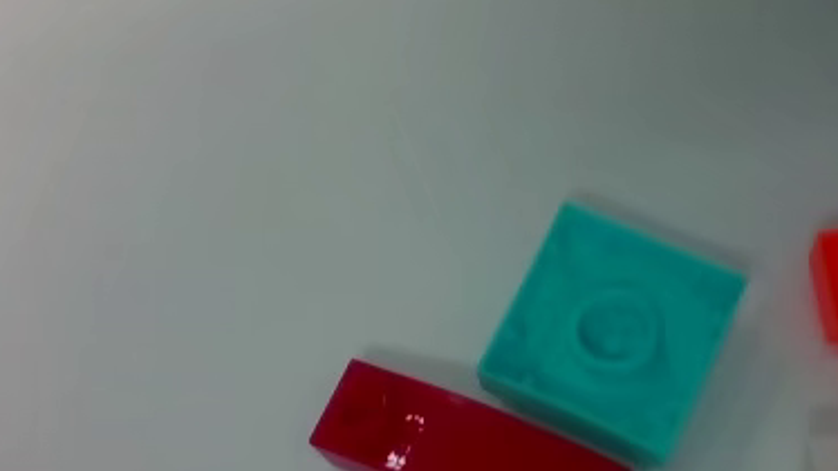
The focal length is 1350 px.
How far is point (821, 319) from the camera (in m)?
0.21
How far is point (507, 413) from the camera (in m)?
0.20
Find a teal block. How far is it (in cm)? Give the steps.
Pixel: (603, 348)
Edges: (567, 429), (652, 239)
Size in the image = sqrt((652 - 567)^2 + (429 - 239)^2) = 208 px
True size: about 3.3 cm
Distance = focal length * true size / size in the image = 1350 * 3.3 / 208 = 21.4 cm
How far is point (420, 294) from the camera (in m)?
0.22
